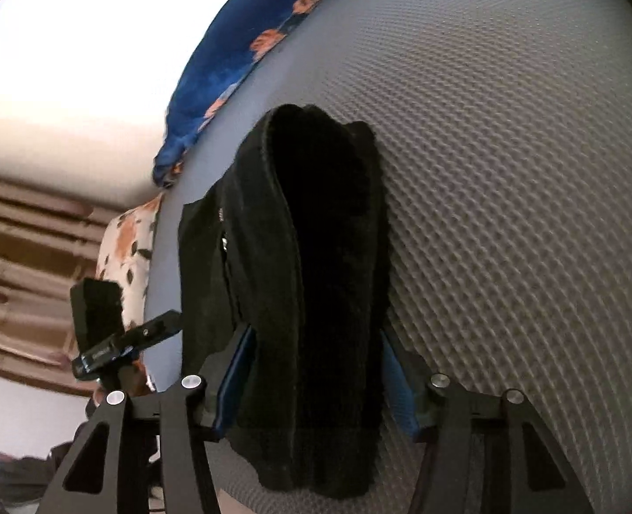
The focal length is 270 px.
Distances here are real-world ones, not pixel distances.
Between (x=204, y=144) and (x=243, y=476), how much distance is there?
1.882ft

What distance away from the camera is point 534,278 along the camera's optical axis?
77 millimetres

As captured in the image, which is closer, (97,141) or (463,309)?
(463,309)

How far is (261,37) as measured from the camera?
31.7 centimetres

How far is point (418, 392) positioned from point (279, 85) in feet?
1.12

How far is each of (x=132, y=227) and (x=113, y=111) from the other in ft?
1.41

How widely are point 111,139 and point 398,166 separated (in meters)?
0.92

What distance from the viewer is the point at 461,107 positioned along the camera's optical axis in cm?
11.2

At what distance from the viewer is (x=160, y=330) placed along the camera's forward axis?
0.23m

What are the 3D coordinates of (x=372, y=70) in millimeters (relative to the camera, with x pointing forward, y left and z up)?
(167, -43, 141)

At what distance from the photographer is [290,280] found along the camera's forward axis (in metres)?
0.10

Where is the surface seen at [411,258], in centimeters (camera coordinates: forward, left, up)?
(12.2, -4.5, -0.1)

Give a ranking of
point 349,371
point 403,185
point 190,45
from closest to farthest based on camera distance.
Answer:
point 349,371 → point 403,185 → point 190,45

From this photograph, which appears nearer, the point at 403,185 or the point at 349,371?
the point at 349,371

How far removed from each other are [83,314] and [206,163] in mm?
339

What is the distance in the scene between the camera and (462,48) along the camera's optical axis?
11.1 cm

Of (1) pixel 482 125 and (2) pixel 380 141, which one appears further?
(2) pixel 380 141

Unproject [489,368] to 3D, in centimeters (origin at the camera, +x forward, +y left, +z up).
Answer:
(8.3, -6.7, -4.3)

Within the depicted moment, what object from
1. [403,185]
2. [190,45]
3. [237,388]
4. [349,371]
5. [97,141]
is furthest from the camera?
[97,141]

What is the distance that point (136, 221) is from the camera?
0.80 meters

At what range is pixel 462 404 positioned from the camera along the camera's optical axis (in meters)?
0.06

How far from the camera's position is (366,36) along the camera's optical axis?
180 millimetres

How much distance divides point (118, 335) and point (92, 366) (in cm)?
5.9
